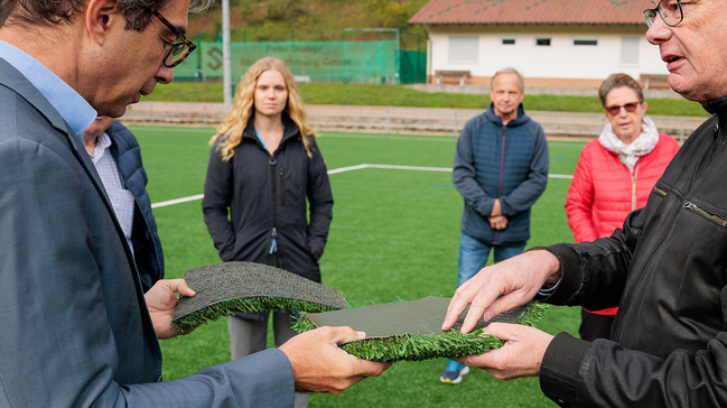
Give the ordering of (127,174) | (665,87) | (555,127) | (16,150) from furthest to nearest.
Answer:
(665,87), (555,127), (127,174), (16,150)

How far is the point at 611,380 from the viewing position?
149 centimetres

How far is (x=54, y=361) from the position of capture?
45.9 inches

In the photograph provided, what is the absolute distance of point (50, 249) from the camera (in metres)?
1.17

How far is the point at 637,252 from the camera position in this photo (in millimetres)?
1735

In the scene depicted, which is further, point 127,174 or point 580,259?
point 127,174

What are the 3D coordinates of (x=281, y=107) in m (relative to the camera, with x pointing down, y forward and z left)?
(-0.62, 4.50, 0.52)

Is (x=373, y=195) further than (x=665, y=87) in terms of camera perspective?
No

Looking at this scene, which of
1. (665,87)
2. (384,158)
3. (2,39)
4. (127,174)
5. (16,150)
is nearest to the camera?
(16,150)

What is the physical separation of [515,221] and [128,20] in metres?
4.31

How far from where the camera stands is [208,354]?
5336 millimetres

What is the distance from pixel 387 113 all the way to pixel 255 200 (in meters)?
20.4

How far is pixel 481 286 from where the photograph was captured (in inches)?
72.5

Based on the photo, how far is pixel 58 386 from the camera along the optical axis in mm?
1174

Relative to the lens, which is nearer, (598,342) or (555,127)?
(598,342)

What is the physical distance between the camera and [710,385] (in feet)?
4.49

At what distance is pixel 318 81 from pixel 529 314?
109ft

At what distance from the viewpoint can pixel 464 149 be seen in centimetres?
556

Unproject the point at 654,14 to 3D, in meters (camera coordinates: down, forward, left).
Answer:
(-0.51, 1.84, -0.79)

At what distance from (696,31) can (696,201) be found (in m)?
0.43

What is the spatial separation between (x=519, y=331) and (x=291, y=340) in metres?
0.56

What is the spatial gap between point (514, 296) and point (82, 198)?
1170mm

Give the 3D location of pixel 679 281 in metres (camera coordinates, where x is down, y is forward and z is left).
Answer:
(0.18, 1.53, -0.72)
